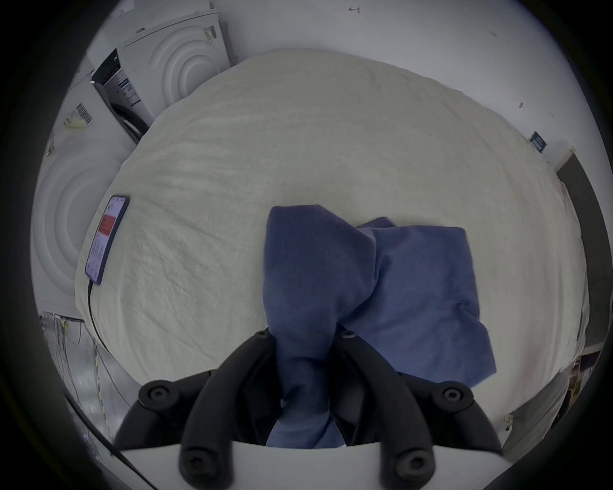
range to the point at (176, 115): 30 centimetres
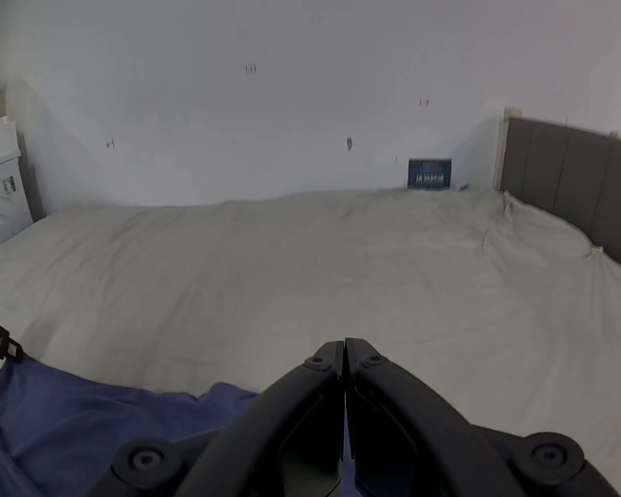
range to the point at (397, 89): 84 centimetres
